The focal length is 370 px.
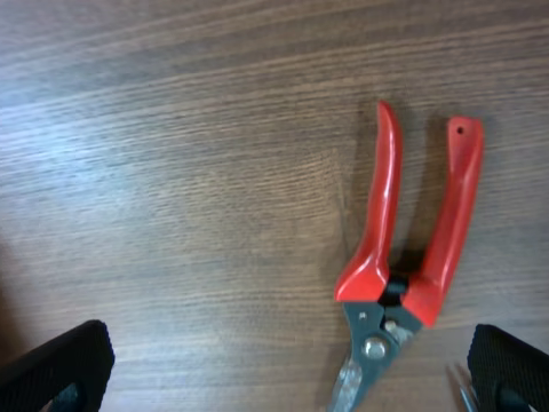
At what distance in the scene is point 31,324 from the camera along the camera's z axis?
0.737ft

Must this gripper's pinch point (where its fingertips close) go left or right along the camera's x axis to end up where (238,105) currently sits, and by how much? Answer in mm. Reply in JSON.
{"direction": "left", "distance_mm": 21}

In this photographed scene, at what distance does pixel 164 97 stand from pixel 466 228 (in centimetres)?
15.3

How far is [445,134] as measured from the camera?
16.7 cm

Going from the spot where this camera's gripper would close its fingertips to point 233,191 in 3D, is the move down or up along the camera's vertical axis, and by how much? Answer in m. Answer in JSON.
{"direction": "up", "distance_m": 0.042}

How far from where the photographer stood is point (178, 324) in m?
0.210

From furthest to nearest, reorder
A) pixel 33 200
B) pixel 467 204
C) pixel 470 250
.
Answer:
pixel 33 200 > pixel 470 250 > pixel 467 204

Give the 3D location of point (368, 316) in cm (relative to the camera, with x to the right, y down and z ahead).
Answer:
(4.6, 5.4, 17.8)

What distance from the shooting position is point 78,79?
186 millimetres

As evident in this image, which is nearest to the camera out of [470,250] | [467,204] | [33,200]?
[467,204]

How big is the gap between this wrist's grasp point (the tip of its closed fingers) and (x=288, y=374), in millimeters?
128

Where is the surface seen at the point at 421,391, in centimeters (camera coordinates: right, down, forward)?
(8.1, 10.2, 19.9)

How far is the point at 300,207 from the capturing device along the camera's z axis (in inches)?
7.28

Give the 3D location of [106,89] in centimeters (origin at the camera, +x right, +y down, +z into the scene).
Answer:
(-8.2, -5.7, 18.5)

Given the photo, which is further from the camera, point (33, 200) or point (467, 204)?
point (33, 200)

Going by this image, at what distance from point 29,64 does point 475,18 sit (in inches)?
8.31

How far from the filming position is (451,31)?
157mm

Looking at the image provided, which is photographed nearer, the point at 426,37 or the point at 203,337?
the point at 426,37

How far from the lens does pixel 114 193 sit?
7.77 inches

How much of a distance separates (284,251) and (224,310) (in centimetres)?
4.8

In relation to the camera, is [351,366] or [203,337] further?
[203,337]

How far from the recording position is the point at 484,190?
17.0 centimetres

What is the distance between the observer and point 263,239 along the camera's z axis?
191 millimetres

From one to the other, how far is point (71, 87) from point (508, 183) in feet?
0.710

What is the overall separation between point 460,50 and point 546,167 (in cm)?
6.7

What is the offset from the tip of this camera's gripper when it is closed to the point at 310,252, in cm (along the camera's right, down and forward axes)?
(1.4, -1.1, 9.5)

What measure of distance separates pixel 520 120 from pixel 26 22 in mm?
237
